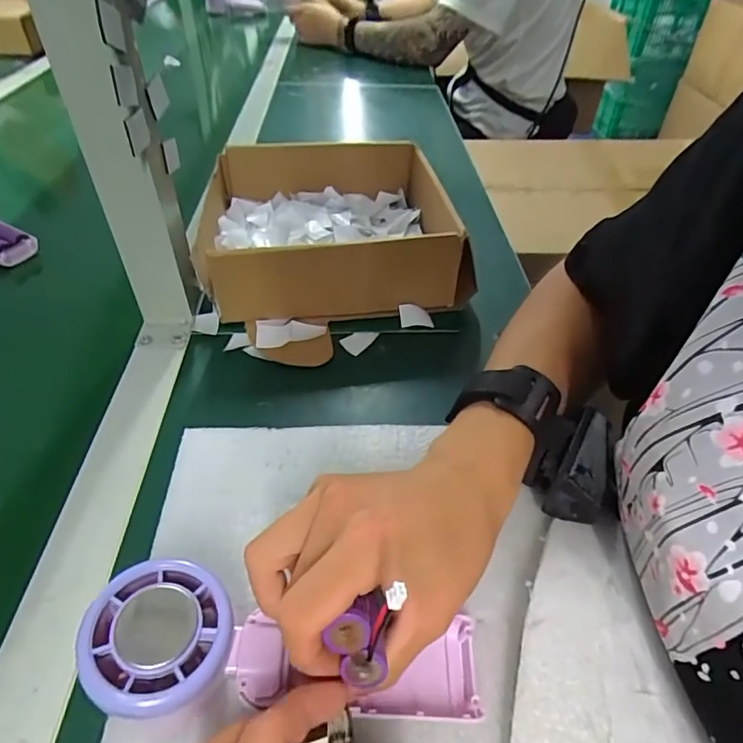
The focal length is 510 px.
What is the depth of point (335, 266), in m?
0.446
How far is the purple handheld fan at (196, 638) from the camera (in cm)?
21.8
